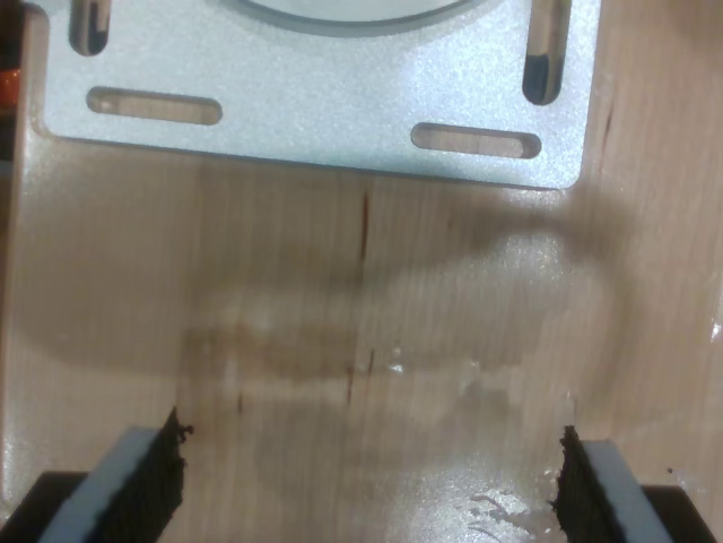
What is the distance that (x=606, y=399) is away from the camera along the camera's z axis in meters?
0.18

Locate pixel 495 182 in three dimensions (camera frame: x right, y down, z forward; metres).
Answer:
(0.031, -0.021, 0.169)

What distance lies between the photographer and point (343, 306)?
0.573 feet

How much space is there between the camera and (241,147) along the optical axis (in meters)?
0.17

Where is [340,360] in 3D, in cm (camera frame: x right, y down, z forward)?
(-0.7, 2.3, 17.6)

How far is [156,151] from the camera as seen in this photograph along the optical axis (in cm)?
16.9

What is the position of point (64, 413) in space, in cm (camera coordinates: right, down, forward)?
(-7.7, 3.6, 17.6)

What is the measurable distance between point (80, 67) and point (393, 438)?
11.8cm

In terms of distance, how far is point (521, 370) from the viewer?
178mm

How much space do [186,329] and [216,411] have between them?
0.073 ft

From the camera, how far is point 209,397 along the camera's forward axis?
0.18 metres

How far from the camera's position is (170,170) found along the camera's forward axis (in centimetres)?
17.0

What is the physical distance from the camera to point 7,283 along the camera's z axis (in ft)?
0.56

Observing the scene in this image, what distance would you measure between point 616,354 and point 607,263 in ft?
0.08

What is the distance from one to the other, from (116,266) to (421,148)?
0.08 meters

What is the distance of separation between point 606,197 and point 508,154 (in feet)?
0.09

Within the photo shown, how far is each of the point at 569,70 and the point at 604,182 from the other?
2.9 cm

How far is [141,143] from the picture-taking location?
0.540ft
